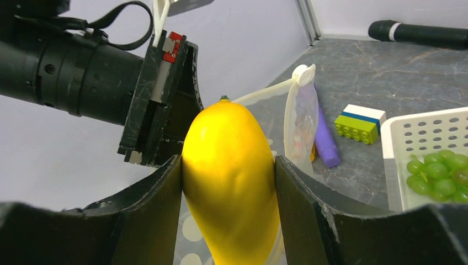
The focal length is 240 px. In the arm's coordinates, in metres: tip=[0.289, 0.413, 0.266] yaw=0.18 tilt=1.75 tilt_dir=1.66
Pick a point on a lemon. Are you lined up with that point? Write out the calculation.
Lemon: pixel (228, 161)
Spot straight below the gripper: (230, 160)
Offset right in the picture ≈ 0.007 m
Offset up in the picture ≈ -0.016 m
Picture right, in the arm's axes = (cos(yaw), sin(yaw)) = (cos(0.18), sin(0.18)) = (0.984, 0.179)
Picture up, in the arm's axes = (-sin(yaw), cos(yaw)) = (-0.179, 0.984)
Move = offset right * picture right + offset up * picture up = 0.007 * (0.984, 0.179) + (-0.016) * (-0.179, 0.984) = (0.010, -0.014) m
New position = tip + move = (0.289, 0.413) + (0.010, -0.014) = (0.299, 0.399) m
Length of the move = sqrt(0.010^2 + (-0.014)^2) = 0.017 m
Lined up (within 0.02 m)? 0.017 < 0.02, so yes
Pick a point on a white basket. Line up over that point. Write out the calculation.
White basket: pixel (421, 133)
Spot straight below the gripper: (230, 160)
Offset right in the picture ≈ 0.176 m
Offset up in the picture ≈ 0.132 m
Picture right, in the arm's axes = (cos(yaw), sin(yaw)) = (cos(0.18), sin(0.18)) = (0.984, 0.179)
Picture up, in the arm's axes = (-sin(yaw), cos(yaw)) = (-0.179, 0.984)
Move = offset right * picture right + offset up * picture up = 0.176 * (0.984, 0.179) + 0.132 * (-0.179, 0.984) = (0.150, 0.161) m
New position = tip + move = (0.289, 0.413) + (0.150, 0.161) = (0.439, 0.574) m
Length of the move = sqrt(0.150^2 + 0.161^2) = 0.220 m
Lined up before moving (within 0.02 m)? 0.220 >= 0.02, so no
